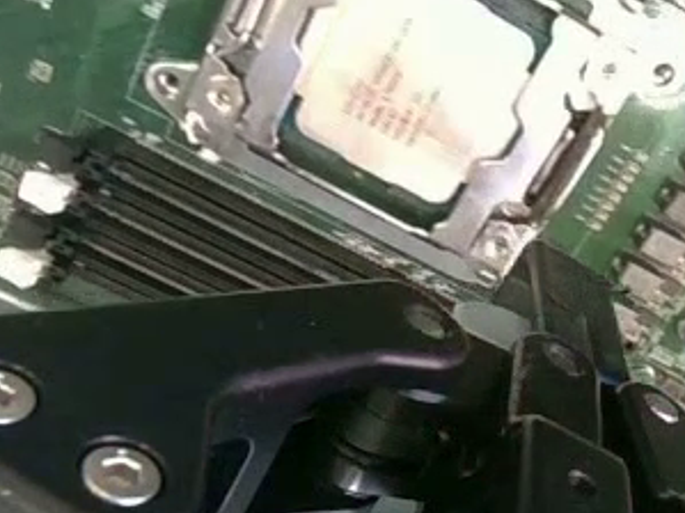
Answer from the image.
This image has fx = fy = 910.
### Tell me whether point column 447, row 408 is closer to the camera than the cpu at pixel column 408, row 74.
Yes

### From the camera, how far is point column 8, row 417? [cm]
Roughly 7.4 centimeters.

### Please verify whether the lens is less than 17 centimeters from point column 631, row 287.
No

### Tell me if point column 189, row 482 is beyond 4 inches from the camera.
No

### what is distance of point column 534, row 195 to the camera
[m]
Looks like 0.210 meters.

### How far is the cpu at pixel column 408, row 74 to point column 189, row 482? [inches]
About 5.5 inches apart.

